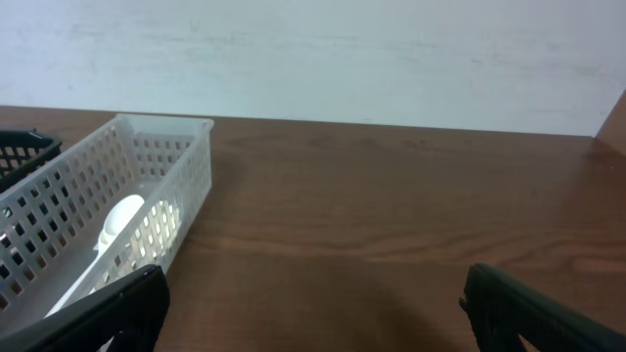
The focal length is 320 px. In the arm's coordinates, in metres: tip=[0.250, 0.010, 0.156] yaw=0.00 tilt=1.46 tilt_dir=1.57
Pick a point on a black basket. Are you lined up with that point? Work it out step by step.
Black basket: at (33, 148)
Spot straight below the gripper: below the picture
Error right in the picture ≈ -0.299 m
Error up in the picture ≈ 0.240 m
Picture right, in the arm's axes = (cos(yaw), sin(yaw)) = (cos(0.00), sin(0.00)) = (1.000, 0.000)
Picture up, in the arm's axes = (-sin(yaw), cos(yaw)) = (0.000, 1.000)
Move = error right × picture right + error up × picture up = -0.299 × (1.000, 0.000) + 0.240 × (0.000, 1.000) = (-0.299, 0.240) m
Target = tip + move = (0.250, 0.010) + (-0.299, 0.240) = (-0.049, 0.250) m
Length of the move = √((-0.299)² + 0.240²) = 0.383 m
Lined up (within 0.02 m)? 0.383 ≥ 0.02, so no
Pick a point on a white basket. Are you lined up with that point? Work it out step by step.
White basket: at (142, 156)
Spot straight below the gripper: below the picture
Error right in the picture ≈ -0.213 m
Error up in the picture ≈ 0.291 m
Picture right, in the arm's axes = (cos(yaw), sin(yaw)) = (cos(0.00), sin(0.00)) = (1.000, 0.000)
Picture up, in the arm's axes = (-sin(yaw), cos(yaw)) = (0.000, 1.000)
Move = error right × picture right + error up × picture up = -0.213 × (1.000, 0.000) + 0.291 × (0.000, 1.000) = (-0.213, 0.291) m
Target = tip + move = (0.250, 0.010) + (-0.213, 0.291) = (0.037, 0.301) m
Length of the move = √((-0.213)² + 0.291²) = 0.361 m
Lined up (within 0.02 m)? 0.361 ≥ 0.02, so no
